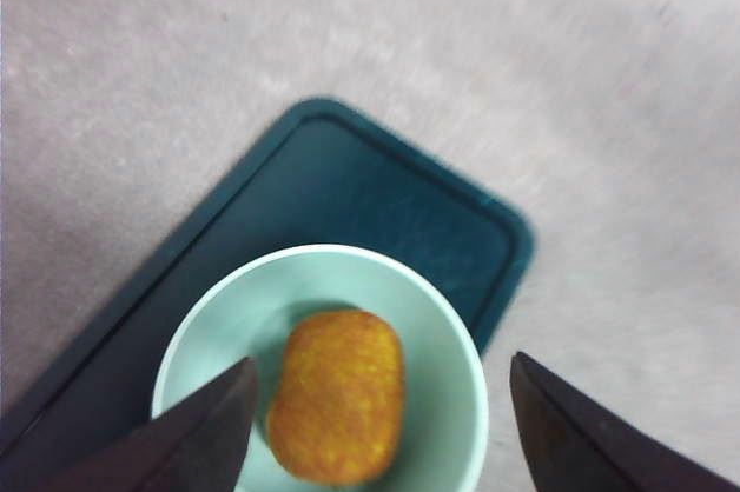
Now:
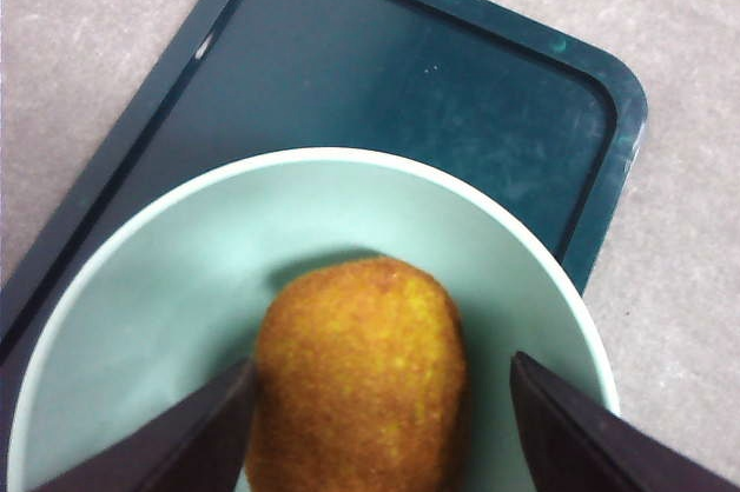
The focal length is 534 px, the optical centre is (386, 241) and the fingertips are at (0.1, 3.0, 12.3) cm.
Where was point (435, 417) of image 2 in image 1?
[390, 400]
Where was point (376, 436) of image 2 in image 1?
[357, 408]
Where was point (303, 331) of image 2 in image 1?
[318, 346]
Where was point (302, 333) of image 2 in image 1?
[317, 347]
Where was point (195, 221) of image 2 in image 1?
[254, 281]
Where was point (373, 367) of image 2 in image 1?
[357, 370]
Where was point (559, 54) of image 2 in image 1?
[485, 205]
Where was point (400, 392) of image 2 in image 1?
[371, 385]
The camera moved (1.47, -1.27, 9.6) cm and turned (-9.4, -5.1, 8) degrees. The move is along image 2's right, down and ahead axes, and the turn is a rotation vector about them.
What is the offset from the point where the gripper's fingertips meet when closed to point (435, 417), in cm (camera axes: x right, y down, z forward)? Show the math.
Match in image 1: (390, 400)
Lens distortion: small
Corrected for the turn = (390, 400) rotated by (9.4, 5.1, -8) degrees = (452, 304)
Disparity in y = 304 - 417 = -113 px
Pixels from centre = 304 - 241 = 63 px
Depth = (focal length * move down - pixels from centre * move ahead) / disparity = (534 * (-1.27) - 63 * 9.6) / (-113) = (-678.18 - 604.8) / (-113) = -1282.98 / (-113) = 11.4 cm
Right of the camera = (x - centre x) * depth / focal length = (435 - 386) * 11.4 / 534 = 1.0 cm
Down from the camera = (y - centre y) * depth / focal length = (417 - 241) * 11.4 / 534 = 3.8 cm
Offset = (right, down, depth) - fingertips = (1.0, 3.8, 11.4) - (0.1, 3.0, 12.3) = (0.9, 0.8, -0.9) cm
Would the fingertips close on that exact spot? yes
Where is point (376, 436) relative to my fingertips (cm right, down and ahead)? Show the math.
Match in image 1: (357, 408)
Lens distortion: small
Corrected for the turn = (357, 408) rotated by (9.4, 5.1, -8) degrees = (421, 315)
Disparity in y = 315 - 436 = -121 px
Pixels from centre = 315 - 241 = 74 px
Depth = (focal length * move down - pixels from centre * move ahead) / disparity = (534 * (-1.27) - 74 * 9.6) / (-121) = (-678.18 - 710.4) / (-121) = -1388.58 / (-121) = 11.5 cm
Right of the camera = (x - centre x) * depth / focal length = (376 - 386) * 11.5 / 534 = -0.2 cm
Down from the camera = (y - centre y) * depth / focal length = (436 - 241) * 11.5 / 534 = 4.2 cm
Offset = (right, down, depth) - fingertips = (-0.2, 4.2, 11.5) - (0.1, 3.0, 12.3) = (-0.3, 1.2, -0.8) cm
Would the fingertips close on that exact spot? yes
